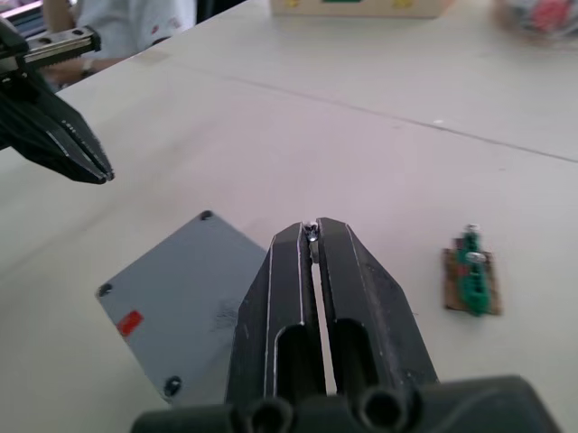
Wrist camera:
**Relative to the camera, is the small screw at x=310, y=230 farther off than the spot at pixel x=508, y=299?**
No.

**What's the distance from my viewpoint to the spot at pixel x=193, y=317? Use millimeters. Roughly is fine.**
That's 142 mm.

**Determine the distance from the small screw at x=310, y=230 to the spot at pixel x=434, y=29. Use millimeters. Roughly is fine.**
Around 481 mm.

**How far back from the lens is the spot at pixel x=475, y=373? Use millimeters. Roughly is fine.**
Roughly 161 mm.

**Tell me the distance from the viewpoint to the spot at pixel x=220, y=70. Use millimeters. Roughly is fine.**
Close to 479 mm.

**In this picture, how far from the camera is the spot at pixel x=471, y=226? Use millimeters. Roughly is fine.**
About 200 mm.

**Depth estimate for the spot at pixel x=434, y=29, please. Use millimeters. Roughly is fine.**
The camera is 464 mm from the spot at pixel x=434, y=29.

